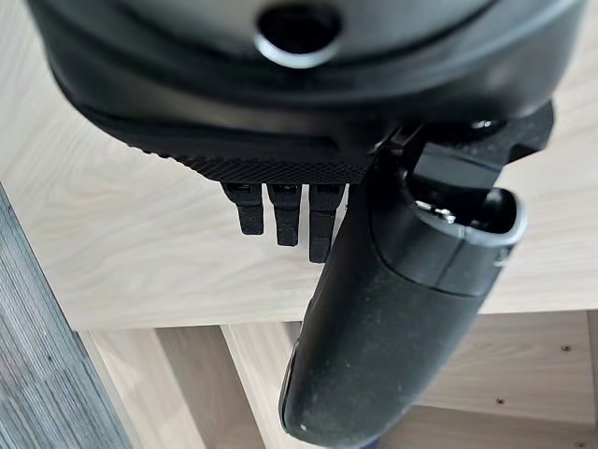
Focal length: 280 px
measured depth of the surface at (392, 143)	2.3 inches
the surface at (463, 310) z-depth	2.6 inches
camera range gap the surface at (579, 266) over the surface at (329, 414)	2.5 inches
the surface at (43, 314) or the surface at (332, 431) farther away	The surface at (43, 314)
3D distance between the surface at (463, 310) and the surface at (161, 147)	3.0 inches
